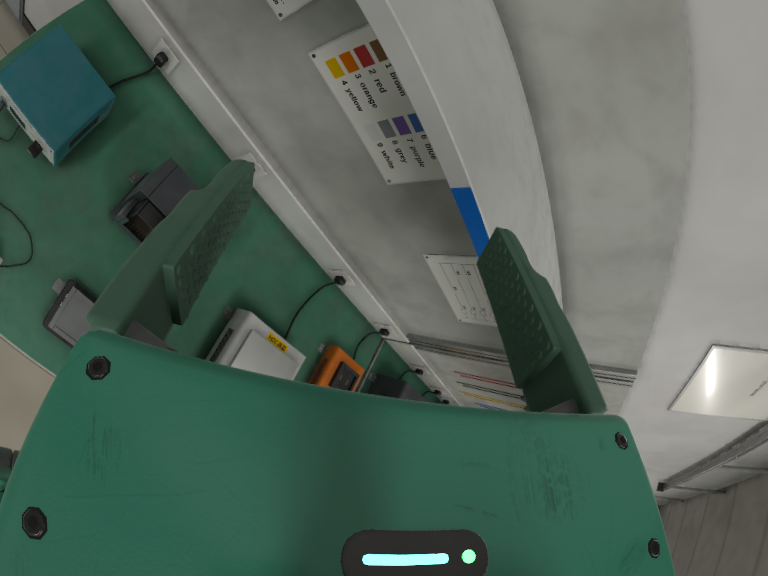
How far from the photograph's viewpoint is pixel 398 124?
54.2 cm

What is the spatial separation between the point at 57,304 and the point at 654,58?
1.050 m

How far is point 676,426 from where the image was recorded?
1.017 metres

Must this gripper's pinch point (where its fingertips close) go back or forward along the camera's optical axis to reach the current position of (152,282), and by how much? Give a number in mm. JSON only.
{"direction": "back", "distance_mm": 74}

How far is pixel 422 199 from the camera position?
679mm

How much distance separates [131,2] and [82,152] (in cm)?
34.9

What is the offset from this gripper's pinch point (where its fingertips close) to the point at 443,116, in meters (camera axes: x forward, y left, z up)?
(0.071, -0.044, 0.085)

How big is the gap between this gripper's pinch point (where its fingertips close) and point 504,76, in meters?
0.299

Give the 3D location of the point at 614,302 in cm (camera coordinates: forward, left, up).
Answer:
(65.0, -50.8, -3.2)

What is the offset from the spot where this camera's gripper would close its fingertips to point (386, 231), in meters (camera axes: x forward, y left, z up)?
(0.682, -0.010, 0.104)

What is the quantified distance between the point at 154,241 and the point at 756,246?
0.778 m

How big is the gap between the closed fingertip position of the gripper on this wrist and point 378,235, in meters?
0.717

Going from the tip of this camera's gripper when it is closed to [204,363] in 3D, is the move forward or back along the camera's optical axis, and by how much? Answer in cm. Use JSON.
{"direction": "back", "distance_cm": 9.7}

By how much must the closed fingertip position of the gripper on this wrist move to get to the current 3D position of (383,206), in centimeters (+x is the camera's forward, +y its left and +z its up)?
(60.8, -0.3, 14.9)

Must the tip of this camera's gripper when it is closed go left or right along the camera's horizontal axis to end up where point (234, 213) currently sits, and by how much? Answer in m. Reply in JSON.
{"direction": "left", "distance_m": 0.049}

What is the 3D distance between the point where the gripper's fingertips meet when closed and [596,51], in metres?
0.401

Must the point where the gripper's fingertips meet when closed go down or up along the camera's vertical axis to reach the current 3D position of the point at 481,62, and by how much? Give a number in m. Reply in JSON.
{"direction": "up", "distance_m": 0.177}

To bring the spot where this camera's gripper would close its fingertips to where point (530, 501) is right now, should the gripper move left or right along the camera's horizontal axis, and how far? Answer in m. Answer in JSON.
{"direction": "right", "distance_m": 0.026}

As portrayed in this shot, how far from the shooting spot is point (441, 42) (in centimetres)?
20.5

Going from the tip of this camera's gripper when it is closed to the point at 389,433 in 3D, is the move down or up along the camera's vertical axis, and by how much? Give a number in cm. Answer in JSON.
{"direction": "down", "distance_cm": 5.1}
